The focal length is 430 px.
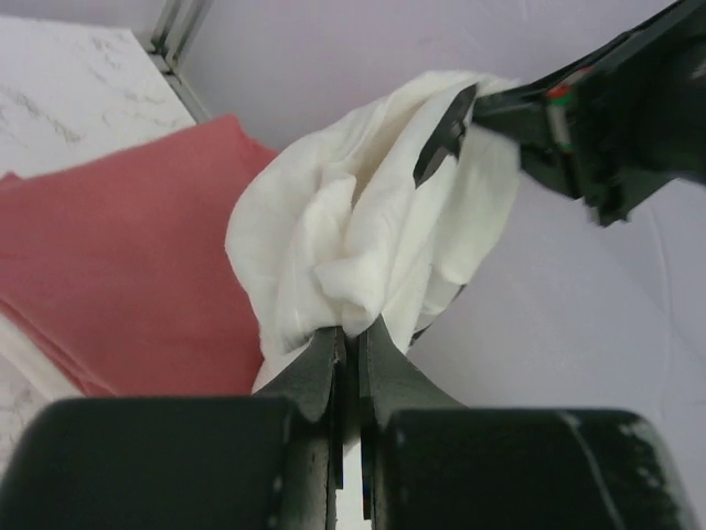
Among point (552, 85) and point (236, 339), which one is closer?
point (552, 85)

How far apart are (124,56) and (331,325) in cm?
44.4

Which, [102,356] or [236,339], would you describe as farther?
[236,339]

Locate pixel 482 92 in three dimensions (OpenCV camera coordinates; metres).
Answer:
(0.070, -0.099, 0.244)

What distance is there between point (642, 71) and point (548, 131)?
0.042 meters

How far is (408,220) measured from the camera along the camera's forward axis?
0.506 feet

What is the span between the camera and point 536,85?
22.0cm

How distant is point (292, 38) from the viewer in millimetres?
438

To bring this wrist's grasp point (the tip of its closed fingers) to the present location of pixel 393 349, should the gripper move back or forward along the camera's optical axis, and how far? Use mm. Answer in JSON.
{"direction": "back", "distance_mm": 45}

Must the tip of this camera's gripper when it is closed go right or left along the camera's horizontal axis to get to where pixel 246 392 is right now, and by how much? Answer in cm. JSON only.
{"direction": "left", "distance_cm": 6.2}

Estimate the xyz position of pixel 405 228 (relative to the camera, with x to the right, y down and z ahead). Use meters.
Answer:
(0.016, -0.013, 0.151)

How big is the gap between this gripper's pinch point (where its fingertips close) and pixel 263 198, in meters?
0.060

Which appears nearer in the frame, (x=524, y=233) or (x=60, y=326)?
(x=60, y=326)

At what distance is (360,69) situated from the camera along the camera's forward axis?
0.412 meters

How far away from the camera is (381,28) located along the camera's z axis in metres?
0.387

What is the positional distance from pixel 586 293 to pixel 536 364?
3.57 inches

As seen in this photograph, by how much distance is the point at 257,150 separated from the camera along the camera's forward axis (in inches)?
15.79

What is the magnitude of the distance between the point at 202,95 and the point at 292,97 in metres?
0.140

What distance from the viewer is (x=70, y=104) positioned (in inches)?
14.30

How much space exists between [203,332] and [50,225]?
10.4 centimetres

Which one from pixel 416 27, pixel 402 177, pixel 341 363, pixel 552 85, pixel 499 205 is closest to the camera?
pixel 341 363

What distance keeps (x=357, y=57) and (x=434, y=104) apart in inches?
9.58

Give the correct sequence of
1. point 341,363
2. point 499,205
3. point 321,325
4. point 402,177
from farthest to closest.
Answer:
point 499,205, point 402,177, point 321,325, point 341,363

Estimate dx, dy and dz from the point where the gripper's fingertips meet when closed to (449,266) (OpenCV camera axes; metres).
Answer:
(0.054, -0.019, 0.100)

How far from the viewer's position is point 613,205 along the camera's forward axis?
0.203 meters

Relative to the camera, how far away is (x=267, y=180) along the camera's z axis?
170 millimetres

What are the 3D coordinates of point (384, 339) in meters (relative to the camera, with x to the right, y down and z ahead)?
(0.007, 0.019, 0.112)
